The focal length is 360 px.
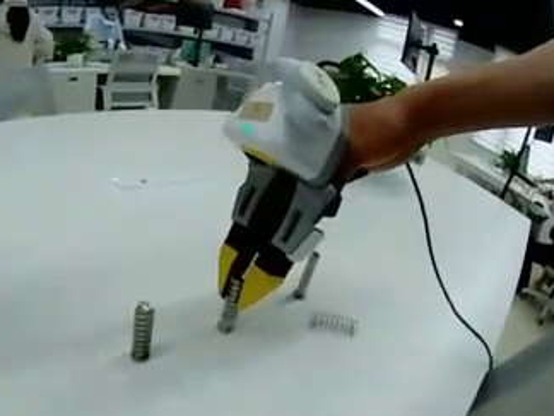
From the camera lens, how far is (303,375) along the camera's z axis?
11.99 inches

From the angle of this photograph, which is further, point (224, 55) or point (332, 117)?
point (224, 55)

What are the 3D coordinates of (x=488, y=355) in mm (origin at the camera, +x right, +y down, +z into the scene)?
(311, 182, 420)

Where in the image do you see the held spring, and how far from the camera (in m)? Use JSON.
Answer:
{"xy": [231, 309], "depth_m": 0.318}

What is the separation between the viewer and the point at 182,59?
13.645ft

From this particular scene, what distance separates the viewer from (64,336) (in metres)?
0.259

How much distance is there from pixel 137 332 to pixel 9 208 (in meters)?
0.339

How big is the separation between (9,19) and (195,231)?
2302mm

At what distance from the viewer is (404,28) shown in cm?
574.2

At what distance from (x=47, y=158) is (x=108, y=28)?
4.065m

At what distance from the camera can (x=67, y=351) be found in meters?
0.245

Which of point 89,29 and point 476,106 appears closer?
point 476,106

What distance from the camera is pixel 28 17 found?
5.673 feet

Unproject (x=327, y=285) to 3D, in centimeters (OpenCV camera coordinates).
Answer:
(6.6, 9.6, 45.5)

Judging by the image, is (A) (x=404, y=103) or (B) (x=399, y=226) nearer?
(A) (x=404, y=103)

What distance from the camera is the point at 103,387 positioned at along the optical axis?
0.228 meters

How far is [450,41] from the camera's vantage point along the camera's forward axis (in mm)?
5382

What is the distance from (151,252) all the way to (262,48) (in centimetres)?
718.6
